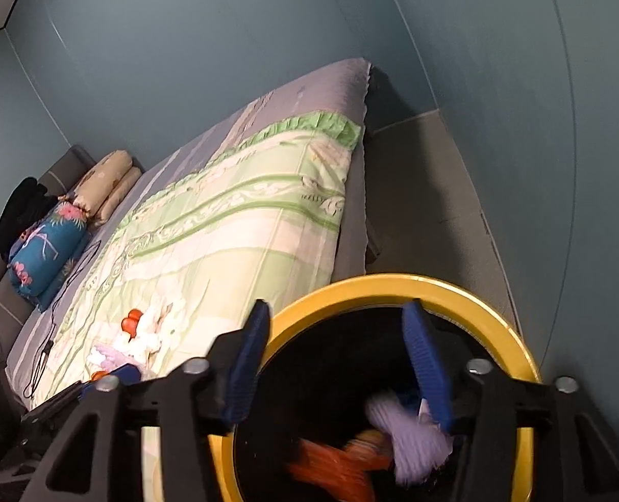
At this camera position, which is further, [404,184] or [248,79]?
[248,79]

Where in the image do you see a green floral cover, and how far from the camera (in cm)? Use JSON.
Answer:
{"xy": [237, 231], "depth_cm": 50.7}

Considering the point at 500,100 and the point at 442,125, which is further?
the point at 442,125

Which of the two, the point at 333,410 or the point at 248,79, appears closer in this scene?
the point at 333,410

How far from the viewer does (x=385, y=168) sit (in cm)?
138.9

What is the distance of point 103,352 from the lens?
409 millimetres

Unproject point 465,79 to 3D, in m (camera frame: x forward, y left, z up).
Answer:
(0.501, -0.306, 0.341)

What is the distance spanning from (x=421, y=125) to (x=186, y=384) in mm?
1688

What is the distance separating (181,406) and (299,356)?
0.238 metres

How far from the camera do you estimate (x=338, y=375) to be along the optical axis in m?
0.321

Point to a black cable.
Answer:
[47,347]

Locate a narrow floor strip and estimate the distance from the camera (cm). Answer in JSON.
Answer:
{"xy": [421, 210], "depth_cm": 109.0}

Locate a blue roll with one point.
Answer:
(48, 251)

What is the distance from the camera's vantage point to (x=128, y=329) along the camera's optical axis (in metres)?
0.477

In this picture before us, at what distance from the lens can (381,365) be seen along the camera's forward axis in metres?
0.314

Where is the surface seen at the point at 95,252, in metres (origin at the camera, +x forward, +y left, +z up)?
(1.391, 1.147, -0.031)

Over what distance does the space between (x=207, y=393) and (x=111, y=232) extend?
5.643 ft

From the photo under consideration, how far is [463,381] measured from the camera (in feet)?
0.255

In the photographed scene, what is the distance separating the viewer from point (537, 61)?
0.167 m

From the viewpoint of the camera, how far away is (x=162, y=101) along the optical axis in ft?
5.729

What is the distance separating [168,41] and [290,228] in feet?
5.705
